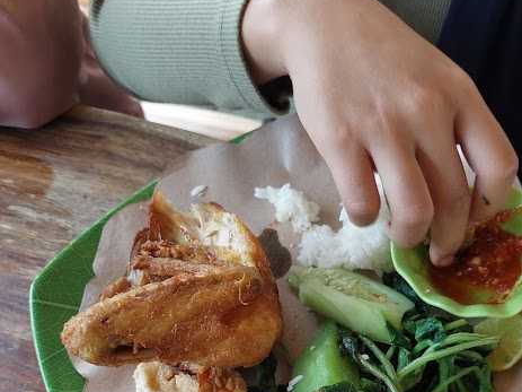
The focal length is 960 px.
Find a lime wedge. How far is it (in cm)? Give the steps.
Position in the image: (507, 340)
Opposite edges: (504, 319), (507, 368)
Apparent size = √((507 − 504)² + (368 − 319)²) = 49 px
Physical size ≈ 2.2 cm
Depth = focal length × physical size ÷ apparent size = 960 × 2.2 ÷ 49 = 43.1 cm
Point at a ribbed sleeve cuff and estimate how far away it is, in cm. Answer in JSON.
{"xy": [233, 36], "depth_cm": 46.4}
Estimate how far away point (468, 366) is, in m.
0.425
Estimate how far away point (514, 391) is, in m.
0.426
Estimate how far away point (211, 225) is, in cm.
47.1
